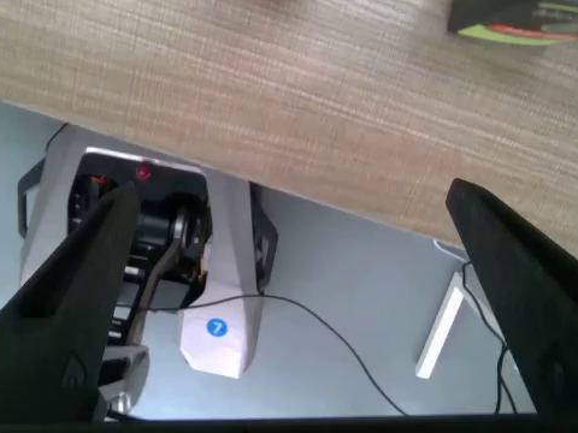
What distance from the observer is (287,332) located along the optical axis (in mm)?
1136

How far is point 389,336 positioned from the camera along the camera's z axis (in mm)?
1129

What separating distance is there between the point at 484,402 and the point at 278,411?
602 millimetres

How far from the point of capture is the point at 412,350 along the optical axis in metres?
1.14

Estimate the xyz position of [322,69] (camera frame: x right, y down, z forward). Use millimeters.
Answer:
(21, -95, 255)

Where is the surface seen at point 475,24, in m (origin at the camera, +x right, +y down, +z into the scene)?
(0.096, -0.100, 0.212)

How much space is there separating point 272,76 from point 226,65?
0.03 m

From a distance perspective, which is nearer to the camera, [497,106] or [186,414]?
[497,106]

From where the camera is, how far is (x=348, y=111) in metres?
0.26

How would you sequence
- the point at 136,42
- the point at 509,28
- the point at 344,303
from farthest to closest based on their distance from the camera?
the point at 344,303 → the point at 136,42 → the point at 509,28

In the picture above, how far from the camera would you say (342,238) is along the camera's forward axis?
1.05 metres

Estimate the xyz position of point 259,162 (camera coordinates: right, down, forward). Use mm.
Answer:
(-21, -37, 272)

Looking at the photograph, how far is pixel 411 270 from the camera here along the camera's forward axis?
1076mm

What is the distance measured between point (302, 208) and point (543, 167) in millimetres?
772

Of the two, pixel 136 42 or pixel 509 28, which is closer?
pixel 509 28

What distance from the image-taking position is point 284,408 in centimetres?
120.2

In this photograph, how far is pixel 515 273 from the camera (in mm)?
92

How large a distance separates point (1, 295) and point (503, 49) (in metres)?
1.34

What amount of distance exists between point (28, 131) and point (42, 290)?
1.13 m

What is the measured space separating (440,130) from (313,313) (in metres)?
0.91

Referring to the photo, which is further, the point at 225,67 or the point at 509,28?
the point at 225,67

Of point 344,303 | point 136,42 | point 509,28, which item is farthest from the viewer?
point 344,303

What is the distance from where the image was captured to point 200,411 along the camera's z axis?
120.4 centimetres
